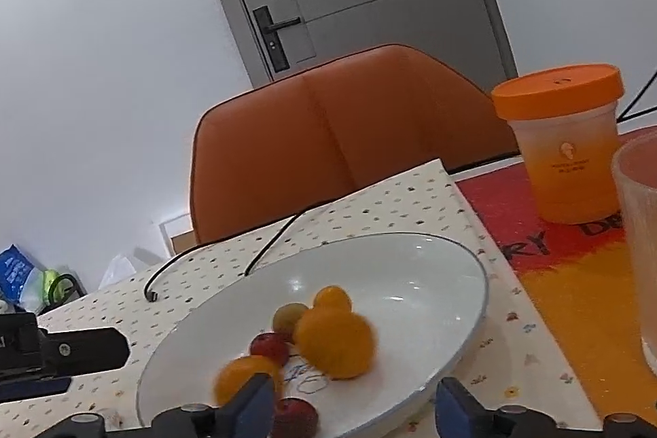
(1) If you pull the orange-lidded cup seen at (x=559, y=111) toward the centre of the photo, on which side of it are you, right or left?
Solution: Left
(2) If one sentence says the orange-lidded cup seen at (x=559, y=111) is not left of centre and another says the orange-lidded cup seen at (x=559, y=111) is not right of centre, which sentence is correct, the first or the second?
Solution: The first
